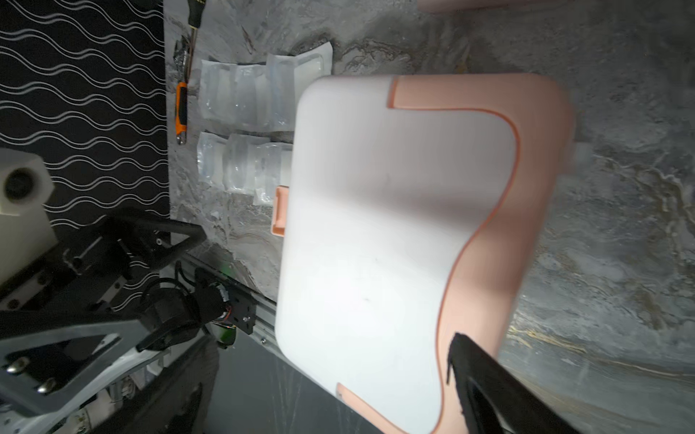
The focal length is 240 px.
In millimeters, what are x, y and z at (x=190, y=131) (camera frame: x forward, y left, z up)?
(507, 303, 157)

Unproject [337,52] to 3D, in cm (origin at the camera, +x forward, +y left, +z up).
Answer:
(31.6, -0.1, 19.4)

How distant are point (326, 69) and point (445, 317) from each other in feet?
1.018

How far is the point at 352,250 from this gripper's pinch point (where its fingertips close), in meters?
0.069

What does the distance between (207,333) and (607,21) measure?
27.39 inches

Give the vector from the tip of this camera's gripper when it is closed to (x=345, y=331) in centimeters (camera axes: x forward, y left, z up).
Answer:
(7.2, -0.5, -2.6)

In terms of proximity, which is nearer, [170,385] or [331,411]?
[170,385]

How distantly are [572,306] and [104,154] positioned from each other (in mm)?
828

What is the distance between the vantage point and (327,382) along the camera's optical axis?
17.9 centimetres

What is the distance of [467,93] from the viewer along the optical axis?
12.0 cm

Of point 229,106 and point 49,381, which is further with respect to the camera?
point 229,106

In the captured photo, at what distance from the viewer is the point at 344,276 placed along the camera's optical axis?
0.533 feet

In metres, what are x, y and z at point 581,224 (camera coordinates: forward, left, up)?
(0.211, -0.213, -0.010)

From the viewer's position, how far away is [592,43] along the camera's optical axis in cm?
19.7

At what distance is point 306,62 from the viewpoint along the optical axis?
0.339 meters

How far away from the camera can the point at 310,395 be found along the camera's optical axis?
0.410m

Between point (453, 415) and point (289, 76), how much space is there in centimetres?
38.7

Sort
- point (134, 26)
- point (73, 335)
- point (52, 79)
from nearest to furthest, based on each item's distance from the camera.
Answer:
point (73, 335) < point (52, 79) < point (134, 26)

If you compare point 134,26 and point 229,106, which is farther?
point 134,26

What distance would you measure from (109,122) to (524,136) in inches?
29.50

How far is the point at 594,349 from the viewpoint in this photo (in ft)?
0.706

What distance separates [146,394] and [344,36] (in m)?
0.357

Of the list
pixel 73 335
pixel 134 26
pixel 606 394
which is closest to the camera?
pixel 73 335

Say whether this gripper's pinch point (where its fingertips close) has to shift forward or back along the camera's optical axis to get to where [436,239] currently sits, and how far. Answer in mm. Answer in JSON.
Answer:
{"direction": "forward", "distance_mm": 36}

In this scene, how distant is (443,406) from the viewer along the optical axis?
137mm

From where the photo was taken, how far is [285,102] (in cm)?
36.5

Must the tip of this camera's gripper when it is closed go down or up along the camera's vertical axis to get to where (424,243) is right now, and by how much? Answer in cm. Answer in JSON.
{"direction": "up", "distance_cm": 3.4}
